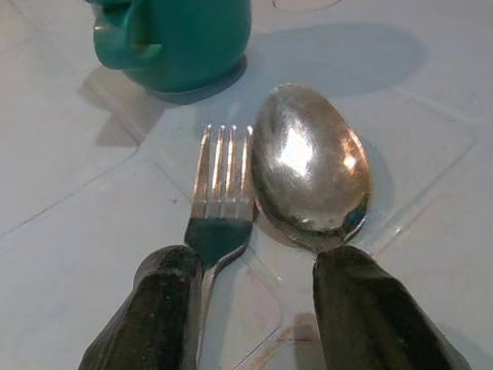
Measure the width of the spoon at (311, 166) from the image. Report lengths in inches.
~1.5 in

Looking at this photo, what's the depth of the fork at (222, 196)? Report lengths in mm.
~145 mm

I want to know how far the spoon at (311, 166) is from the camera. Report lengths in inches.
~5.0 in

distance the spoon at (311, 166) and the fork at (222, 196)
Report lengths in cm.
~3.3 cm

